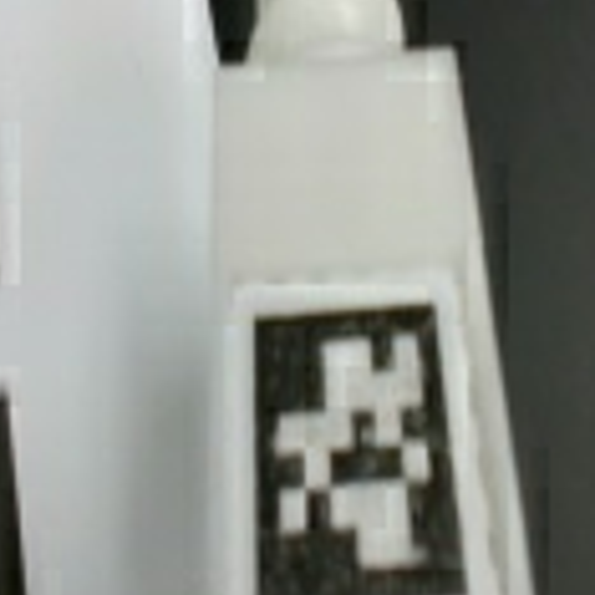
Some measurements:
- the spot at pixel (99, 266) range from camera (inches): 6.5
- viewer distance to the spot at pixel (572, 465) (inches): 6.2
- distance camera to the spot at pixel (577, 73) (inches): 7.0
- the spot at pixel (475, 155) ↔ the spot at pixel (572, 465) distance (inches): 1.7
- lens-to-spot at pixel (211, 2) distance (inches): 7.1
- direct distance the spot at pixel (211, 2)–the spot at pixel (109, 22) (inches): 0.9
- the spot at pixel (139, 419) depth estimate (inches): 6.2
